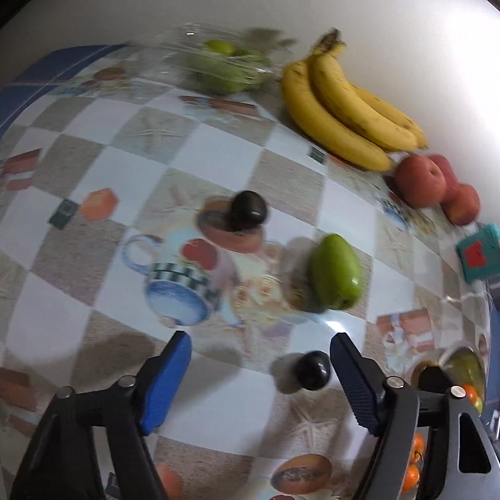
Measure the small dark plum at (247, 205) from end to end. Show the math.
Physical span ≈ 2.8 cm
Edges: (247, 190), (247, 230)
Span in the image = 230 - 190 = 40 px
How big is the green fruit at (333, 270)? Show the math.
Physical span ≈ 5.0 cm
Edges: (319, 243), (352, 305)
Span in the image = √((352 - 319)² + (305 - 243)²) = 70 px
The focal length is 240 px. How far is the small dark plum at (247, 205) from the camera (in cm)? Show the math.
Depth = focal length · physical span / span in the image = 240 · 2.8 / 40 = 16.8 cm
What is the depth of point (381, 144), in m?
0.220
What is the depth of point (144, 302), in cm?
13.7
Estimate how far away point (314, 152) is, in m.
0.226
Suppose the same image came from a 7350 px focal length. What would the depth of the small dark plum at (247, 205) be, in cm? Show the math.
Depth = focal length · physical span / span in the image = 7350 · 2.8 / 40 = 514.5 cm
